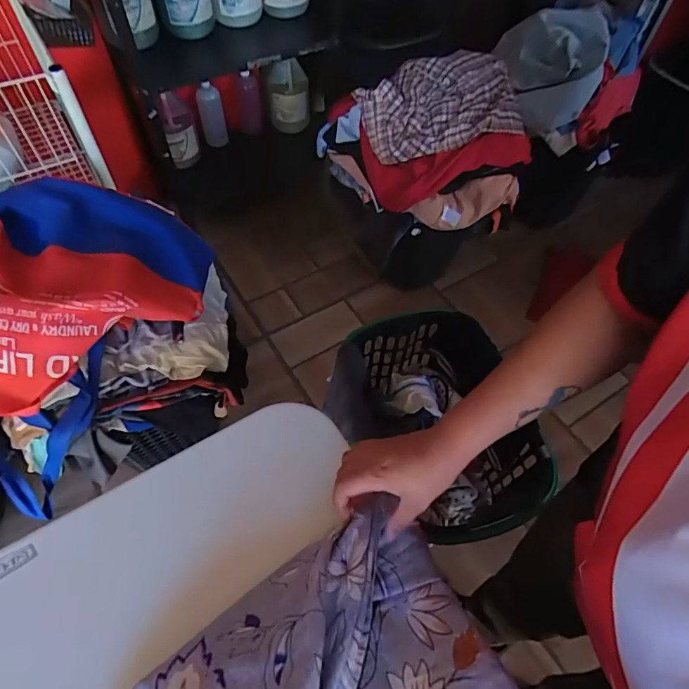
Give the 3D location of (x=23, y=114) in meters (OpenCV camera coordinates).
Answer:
(-0.642, -0.459, 0.932)

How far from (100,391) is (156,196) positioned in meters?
1.213

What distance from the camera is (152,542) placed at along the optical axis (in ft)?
1.759

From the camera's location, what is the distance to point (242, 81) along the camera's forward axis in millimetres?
1498

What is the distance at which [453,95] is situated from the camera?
120.2 cm

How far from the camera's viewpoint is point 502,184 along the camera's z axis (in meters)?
1.264

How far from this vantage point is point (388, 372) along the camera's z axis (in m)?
1.190

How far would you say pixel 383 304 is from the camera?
1.594m

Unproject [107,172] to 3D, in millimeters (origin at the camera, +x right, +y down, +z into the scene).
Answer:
(-541, -392, 1063)

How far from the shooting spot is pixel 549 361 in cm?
43.0

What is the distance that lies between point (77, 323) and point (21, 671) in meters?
0.504

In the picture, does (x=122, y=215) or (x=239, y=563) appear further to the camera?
(x=122, y=215)

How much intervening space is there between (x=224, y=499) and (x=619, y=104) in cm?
170.3

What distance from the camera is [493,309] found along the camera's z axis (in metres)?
1.668

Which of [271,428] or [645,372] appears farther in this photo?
[271,428]

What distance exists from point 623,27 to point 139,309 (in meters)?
1.635

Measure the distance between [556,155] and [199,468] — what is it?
4.648ft

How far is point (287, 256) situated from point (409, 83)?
32.63 inches

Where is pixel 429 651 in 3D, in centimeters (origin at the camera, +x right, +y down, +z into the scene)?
(8.1, 29.3, 44.5)

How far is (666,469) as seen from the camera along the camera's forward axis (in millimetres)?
256

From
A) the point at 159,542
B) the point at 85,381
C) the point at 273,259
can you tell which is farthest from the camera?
the point at 273,259

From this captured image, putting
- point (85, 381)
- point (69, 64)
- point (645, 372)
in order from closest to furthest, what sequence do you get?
point (645, 372), point (85, 381), point (69, 64)

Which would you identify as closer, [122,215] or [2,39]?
[122,215]
